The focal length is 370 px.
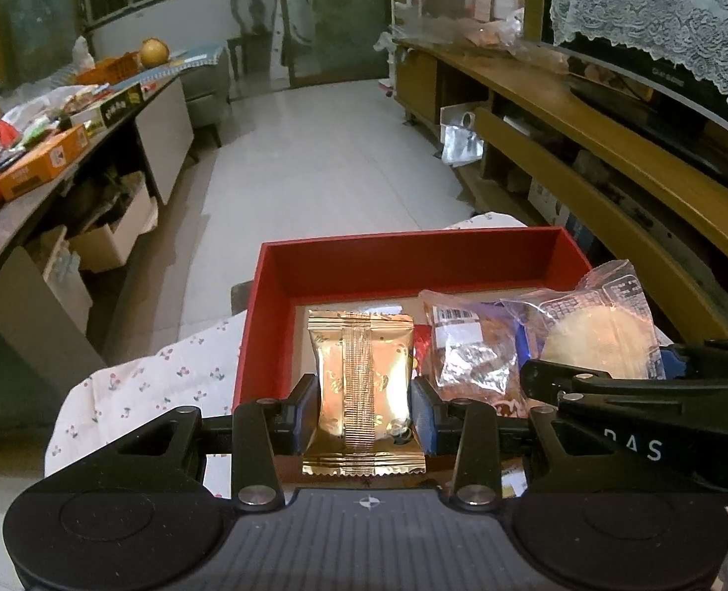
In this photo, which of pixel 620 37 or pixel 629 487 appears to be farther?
pixel 620 37

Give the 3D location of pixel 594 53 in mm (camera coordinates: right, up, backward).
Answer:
(470, 501, -533)

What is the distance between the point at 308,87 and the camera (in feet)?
7.07

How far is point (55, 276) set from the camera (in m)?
0.43

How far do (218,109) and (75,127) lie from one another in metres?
1.03

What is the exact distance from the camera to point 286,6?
1867 millimetres

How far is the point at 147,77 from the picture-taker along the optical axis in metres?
1.07

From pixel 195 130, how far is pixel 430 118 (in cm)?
103.5

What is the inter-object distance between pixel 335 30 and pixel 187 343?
2524 mm

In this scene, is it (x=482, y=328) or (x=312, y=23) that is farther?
(x=312, y=23)

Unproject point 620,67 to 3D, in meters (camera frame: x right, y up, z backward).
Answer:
(0.495, 0.445, -0.488)

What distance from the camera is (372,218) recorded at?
3.193ft

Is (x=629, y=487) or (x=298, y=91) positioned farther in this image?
(x=298, y=91)

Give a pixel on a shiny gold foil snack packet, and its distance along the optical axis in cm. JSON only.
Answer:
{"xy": [363, 387], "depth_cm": 15.2}

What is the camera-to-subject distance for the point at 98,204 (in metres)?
0.68

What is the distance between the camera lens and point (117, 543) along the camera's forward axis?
0.131ft

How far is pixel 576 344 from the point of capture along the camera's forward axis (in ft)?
0.46

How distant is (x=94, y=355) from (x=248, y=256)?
488mm
